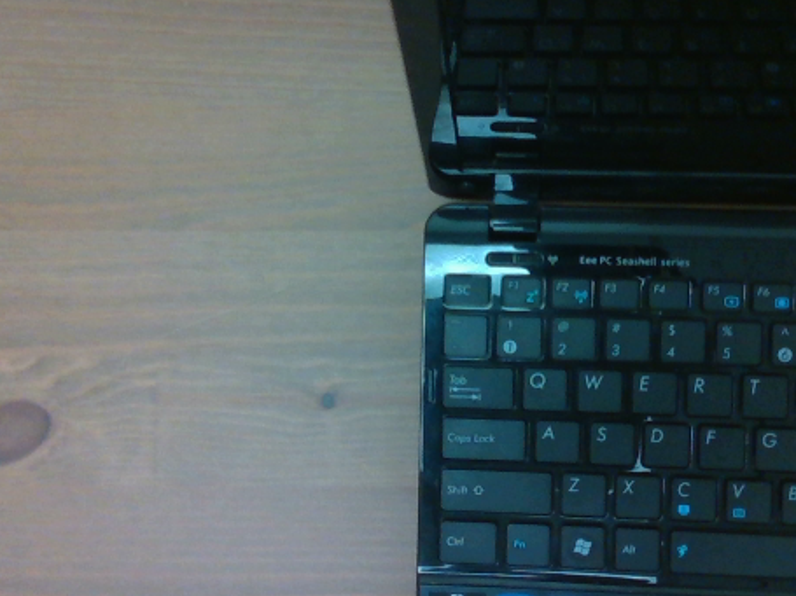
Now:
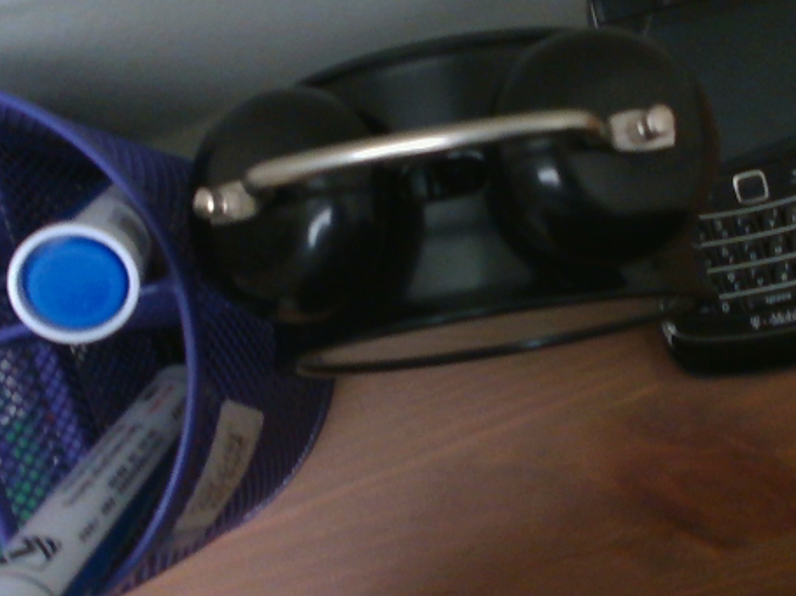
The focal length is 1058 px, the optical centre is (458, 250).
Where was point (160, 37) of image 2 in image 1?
out of view
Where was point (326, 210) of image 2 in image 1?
out of view
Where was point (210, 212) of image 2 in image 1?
out of view
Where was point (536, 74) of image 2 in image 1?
out of view
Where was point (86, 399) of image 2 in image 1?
out of view
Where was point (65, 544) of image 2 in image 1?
out of view
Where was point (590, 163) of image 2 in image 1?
out of view
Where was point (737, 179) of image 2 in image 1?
out of view
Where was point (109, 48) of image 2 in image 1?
out of view
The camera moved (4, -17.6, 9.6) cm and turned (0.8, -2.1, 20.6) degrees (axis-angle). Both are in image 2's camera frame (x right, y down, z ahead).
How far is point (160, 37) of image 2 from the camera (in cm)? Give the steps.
Match in image 1: out of view, so can't triangulate
Depth: about 23.7 cm
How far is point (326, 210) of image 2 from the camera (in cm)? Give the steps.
Match in image 1: out of view, so can't triangulate
Depth: about 17.1 cm
